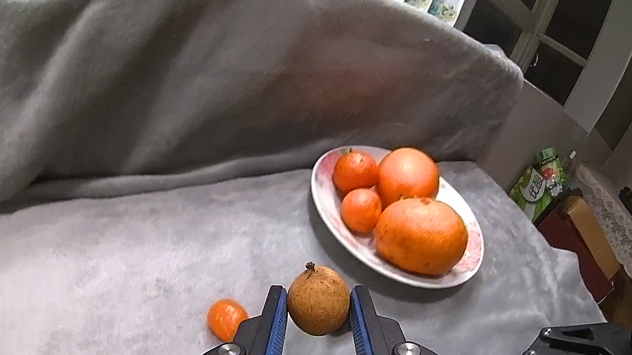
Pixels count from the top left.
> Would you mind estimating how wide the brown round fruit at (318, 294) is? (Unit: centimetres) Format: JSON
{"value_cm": 2.6}
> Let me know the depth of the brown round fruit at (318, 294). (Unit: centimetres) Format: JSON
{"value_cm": 11.0}
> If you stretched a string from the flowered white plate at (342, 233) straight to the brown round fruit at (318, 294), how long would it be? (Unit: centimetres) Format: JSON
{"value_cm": 11.1}
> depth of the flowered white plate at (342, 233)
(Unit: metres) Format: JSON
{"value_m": 0.218}
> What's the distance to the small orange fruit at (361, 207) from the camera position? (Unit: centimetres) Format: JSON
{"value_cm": 23.9}
